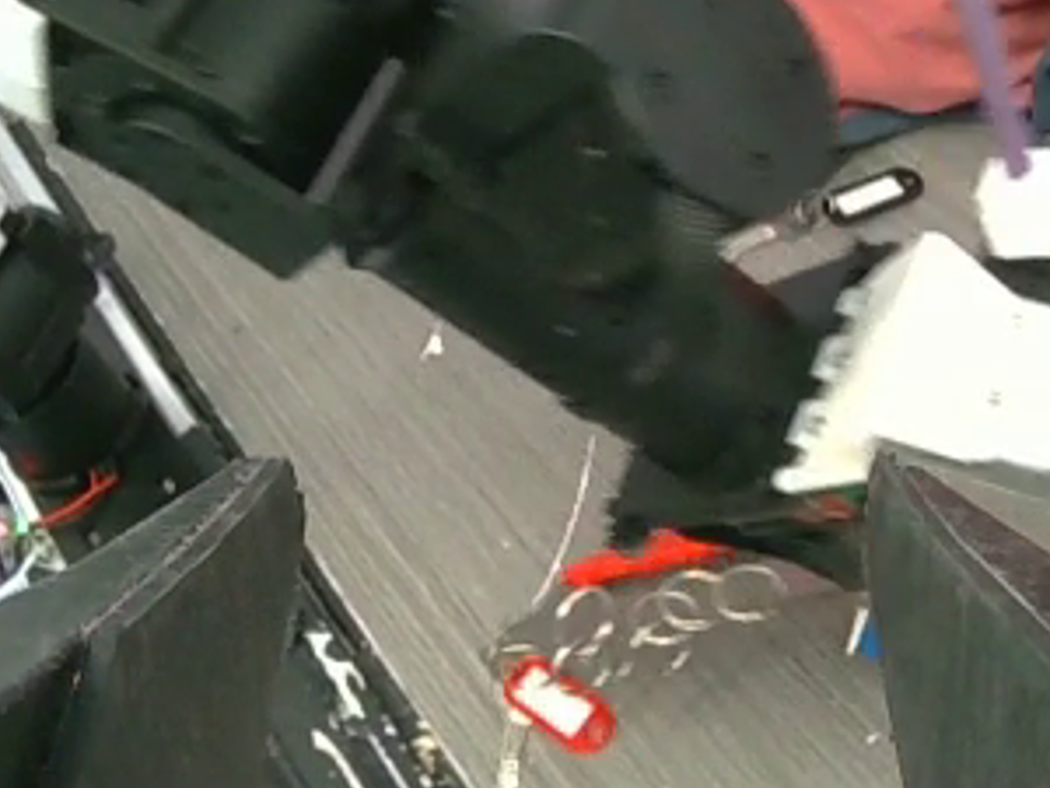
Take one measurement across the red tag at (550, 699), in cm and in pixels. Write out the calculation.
Physical size ≈ 4.7 cm
Endpoints: (511, 671), (607, 740)
Size in the image = sqrt((607 - 511)^2 + (740 - 671)^2) = 118 px
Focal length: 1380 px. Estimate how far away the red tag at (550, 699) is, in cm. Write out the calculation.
Distance from the camera = focal length * physical size / size in the image = 1380 * 4.7 / 118 = 55.0 cm
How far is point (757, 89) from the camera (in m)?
0.275
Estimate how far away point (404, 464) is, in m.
0.610
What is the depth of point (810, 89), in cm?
28.3
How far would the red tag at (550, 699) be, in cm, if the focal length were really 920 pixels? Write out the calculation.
Distance from the camera = focal length * physical size / size in the image = 920 * 4.7 / 118 = 36.6 cm
